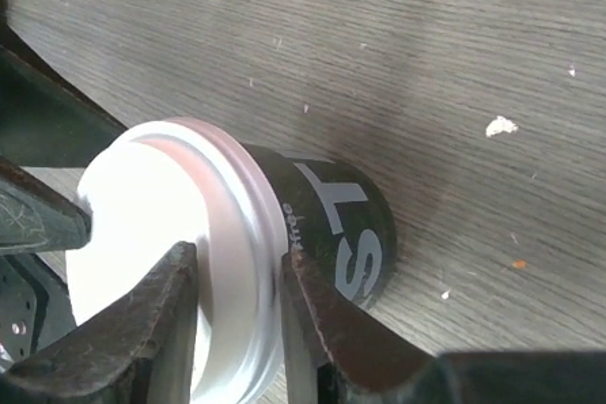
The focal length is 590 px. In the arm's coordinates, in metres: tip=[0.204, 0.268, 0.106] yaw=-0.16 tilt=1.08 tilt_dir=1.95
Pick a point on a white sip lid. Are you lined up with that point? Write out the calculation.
White sip lid: at (175, 187)
Where the gripper would land if lowered straight down: (239, 262)
Error right in the image: about -0.015 m
Error up in the image: about 0.019 m
Image right, in the arm's axes = (cos(yaw), sin(yaw)) = (cos(-0.16), sin(-0.16)) = (0.987, -0.159)
Image up, in the arm's axes = (-sin(yaw), cos(yaw)) = (0.159, 0.987)
Move = error right * image right + error up * image up = -0.015 * (0.987, -0.159) + 0.019 * (0.159, 0.987) = (-0.012, 0.021) m
Goal = tip + move = (0.204, 0.268) + (-0.012, 0.021) = (0.192, 0.289) m
Distance to move = sqrt((-0.012)^2 + 0.021^2) = 0.024 m
Lined up (within 0.02 m)? 0.024 >= 0.02, so no
